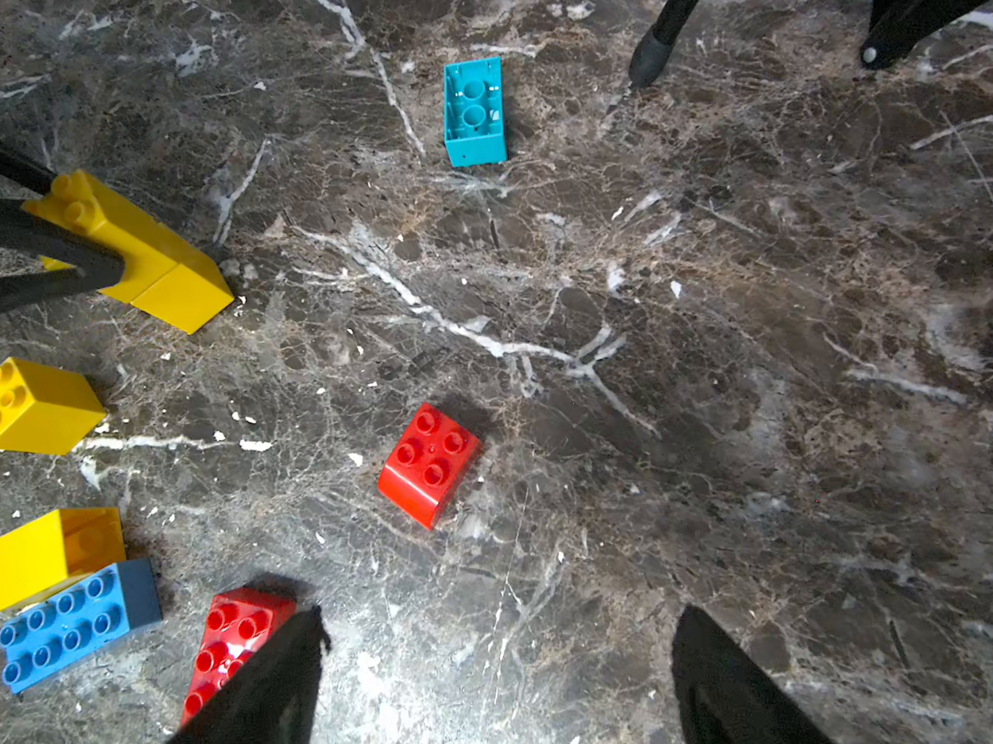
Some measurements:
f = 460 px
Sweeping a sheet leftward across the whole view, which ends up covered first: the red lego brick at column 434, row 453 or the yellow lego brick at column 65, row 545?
the red lego brick
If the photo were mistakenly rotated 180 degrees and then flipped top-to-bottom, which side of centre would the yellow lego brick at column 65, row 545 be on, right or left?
right
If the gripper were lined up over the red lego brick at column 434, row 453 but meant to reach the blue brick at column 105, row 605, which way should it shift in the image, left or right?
left
